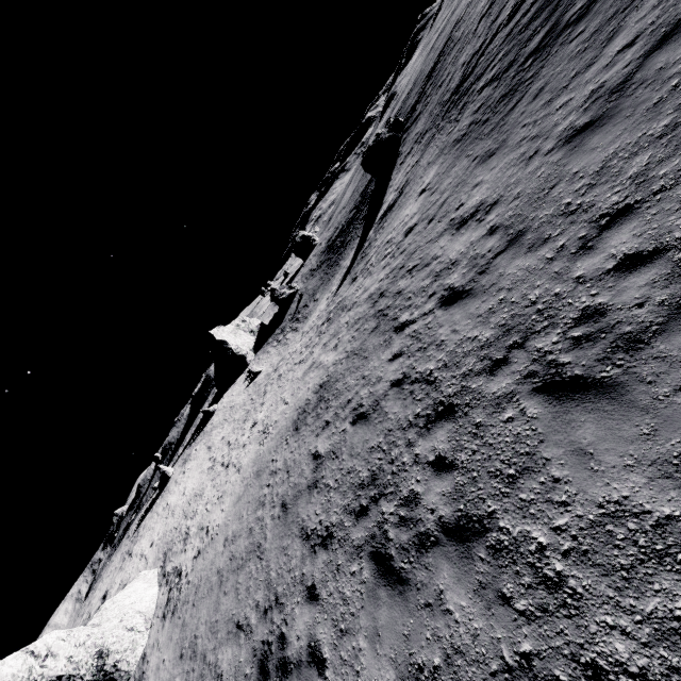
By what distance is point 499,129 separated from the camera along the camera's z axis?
36.6 feet

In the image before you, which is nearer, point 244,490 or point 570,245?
point 570,245

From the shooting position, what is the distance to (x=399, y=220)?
746 inches

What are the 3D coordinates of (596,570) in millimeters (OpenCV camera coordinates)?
(2519, 2268, 3352)

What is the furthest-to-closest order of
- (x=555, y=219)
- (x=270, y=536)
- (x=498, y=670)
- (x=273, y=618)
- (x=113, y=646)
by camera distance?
1. (x=113, y=646)
2. (x=270, y=536)
3. (x=273, y=618)
4. (x=555, y=219)
5. (x=498, y=670)

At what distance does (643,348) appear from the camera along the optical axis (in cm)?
398

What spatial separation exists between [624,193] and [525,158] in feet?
13.4

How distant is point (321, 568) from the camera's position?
7.33m

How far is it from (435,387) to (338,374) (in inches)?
261

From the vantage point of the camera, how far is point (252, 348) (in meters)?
52.7

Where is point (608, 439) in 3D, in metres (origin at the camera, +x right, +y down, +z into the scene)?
(3.01, 1.12, 3.83)

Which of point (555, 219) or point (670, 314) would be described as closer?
point (670, 314)

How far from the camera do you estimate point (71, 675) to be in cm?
1277

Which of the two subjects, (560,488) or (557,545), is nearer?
(557,545)

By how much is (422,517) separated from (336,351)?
10.4 metres

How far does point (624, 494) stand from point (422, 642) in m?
3.23

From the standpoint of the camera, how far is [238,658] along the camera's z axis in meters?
8.27

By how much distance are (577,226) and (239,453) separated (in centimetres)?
2109

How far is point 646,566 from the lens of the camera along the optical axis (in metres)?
3.06

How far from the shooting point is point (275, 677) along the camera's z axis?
22.2 ft

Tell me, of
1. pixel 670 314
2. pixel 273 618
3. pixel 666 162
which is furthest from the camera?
pixel 273 618

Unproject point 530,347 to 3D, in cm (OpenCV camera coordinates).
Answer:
(305, 11, 547)

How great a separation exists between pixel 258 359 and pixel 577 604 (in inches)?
1892
